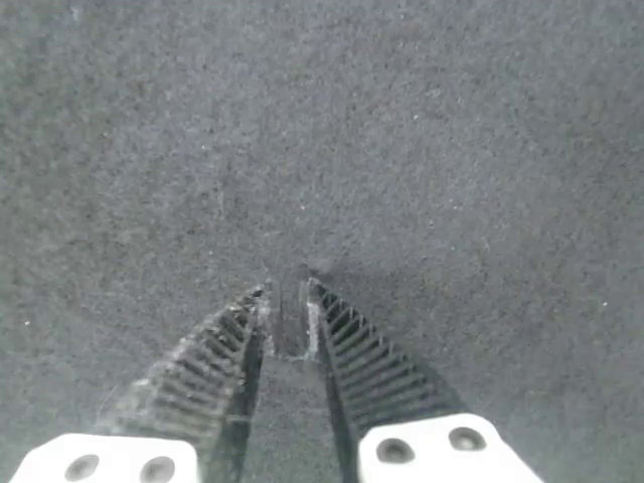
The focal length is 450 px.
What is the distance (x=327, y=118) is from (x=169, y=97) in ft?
0.14

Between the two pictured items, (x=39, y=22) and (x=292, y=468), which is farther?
(x=292, y=468)

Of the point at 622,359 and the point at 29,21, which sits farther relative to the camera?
the point at 622,359

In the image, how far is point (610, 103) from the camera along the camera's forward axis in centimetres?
13.2

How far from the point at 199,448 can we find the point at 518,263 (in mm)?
102

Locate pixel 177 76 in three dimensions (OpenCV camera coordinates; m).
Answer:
(-0.041, -0.044, 0.120)

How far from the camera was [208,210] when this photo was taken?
12.8 cm

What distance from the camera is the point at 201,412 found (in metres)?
0.08

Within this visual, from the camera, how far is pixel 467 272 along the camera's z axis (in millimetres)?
136

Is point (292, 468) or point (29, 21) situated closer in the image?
point (29, 21)

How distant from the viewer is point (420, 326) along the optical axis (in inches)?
5.44

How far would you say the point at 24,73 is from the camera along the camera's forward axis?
11.9 cm

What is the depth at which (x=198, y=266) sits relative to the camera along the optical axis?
0.431 feet

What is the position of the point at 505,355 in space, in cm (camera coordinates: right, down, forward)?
(5.4, 3.5, 14.2)

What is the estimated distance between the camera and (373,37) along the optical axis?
120 mm

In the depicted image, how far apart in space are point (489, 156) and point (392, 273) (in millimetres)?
43

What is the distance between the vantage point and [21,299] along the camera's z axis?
0.13m

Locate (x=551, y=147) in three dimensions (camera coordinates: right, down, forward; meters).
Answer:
(0.063, -0.027, 0.130)

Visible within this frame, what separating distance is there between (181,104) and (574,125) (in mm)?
110

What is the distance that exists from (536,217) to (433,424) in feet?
0.26

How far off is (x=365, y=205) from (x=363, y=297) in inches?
1.08
